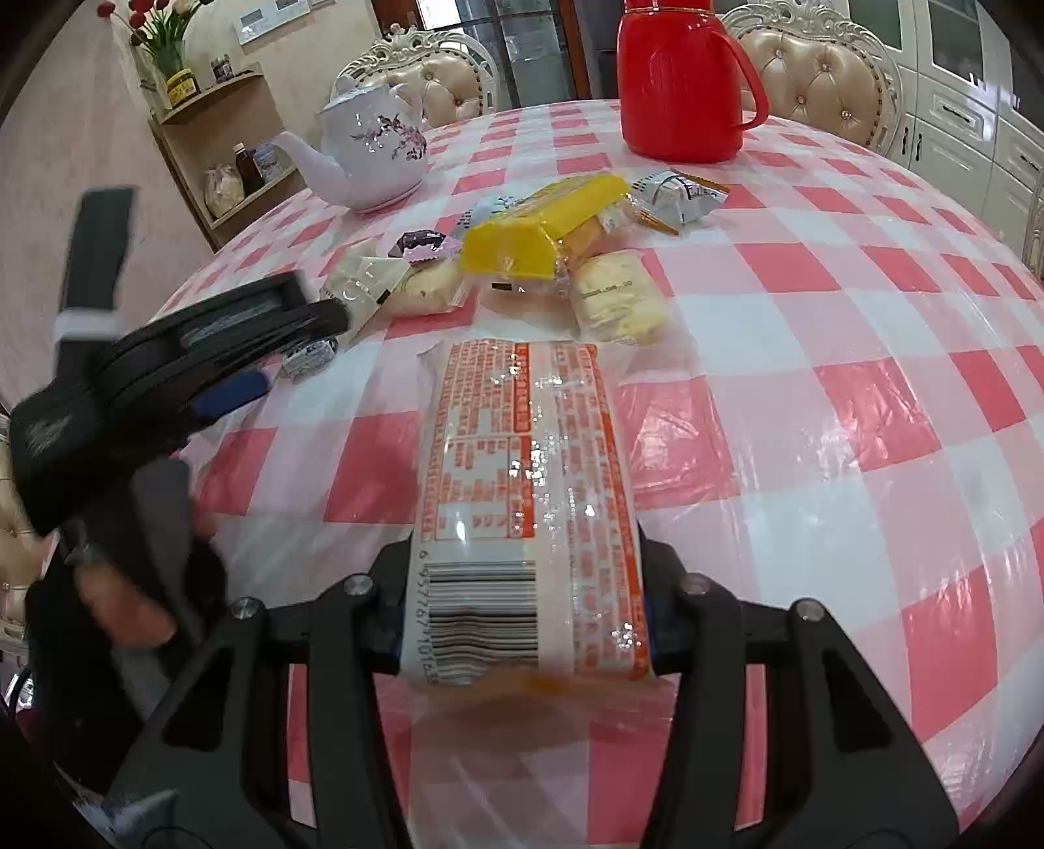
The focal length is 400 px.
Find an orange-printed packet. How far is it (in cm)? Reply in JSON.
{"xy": [523, 555], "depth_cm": 7.8}
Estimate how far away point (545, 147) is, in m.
0.418
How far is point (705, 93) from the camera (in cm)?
26.4
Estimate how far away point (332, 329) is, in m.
0.164
